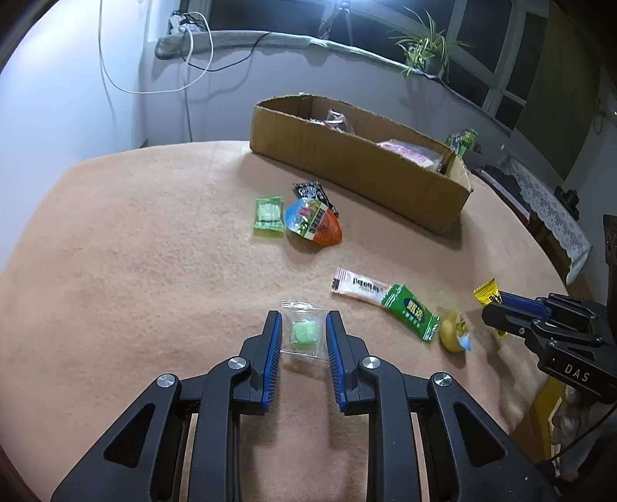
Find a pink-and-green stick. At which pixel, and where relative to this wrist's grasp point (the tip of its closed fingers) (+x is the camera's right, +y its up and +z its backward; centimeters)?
(384, 301), offset (5.5, 0.4, -2.2)

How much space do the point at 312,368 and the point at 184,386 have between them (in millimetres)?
73

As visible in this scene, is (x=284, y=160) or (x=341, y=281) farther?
(x=284, y=160)

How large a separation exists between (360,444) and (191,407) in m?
0.09

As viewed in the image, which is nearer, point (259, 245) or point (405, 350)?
point (405, 350)

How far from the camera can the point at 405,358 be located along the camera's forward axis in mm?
132

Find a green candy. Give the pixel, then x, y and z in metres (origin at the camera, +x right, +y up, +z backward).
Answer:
(305,333), at (0.001, -0.037, -0.109)

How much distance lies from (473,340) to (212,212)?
243 millimetres

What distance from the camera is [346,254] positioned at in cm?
18.4

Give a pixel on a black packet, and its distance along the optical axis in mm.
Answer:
(311, 190), 218 mm

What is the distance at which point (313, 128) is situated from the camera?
20.9 cm

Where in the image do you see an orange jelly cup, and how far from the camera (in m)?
(314, 224), 0.178 m

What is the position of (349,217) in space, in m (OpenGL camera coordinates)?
(0.043, 0.036, -0.218)

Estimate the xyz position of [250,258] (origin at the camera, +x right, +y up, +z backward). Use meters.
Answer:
(-0.038, -0.002, -0.164)

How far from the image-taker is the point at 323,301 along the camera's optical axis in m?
0.15

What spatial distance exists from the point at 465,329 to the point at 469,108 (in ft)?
3.34

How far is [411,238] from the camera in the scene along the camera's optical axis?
21.7 cm

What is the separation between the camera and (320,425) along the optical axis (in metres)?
0.10

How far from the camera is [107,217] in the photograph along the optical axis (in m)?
0.16

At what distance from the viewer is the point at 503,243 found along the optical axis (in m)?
0.26

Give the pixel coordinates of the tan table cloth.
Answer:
(154, 251)

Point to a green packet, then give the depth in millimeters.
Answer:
(268, 215), 190 millimeters

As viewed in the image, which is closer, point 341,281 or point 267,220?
point 341,281
